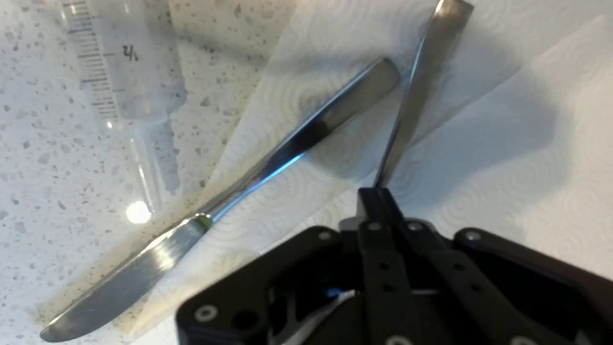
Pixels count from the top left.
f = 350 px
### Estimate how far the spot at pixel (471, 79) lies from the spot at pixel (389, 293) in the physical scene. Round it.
about 14 centimeters

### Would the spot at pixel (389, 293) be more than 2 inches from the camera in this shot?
yes

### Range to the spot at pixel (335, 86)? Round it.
about 17 centimeters

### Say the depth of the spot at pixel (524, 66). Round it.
about 18 centimeters

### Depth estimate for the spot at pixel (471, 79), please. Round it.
about 18 centimeters

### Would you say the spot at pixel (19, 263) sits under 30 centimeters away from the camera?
yes

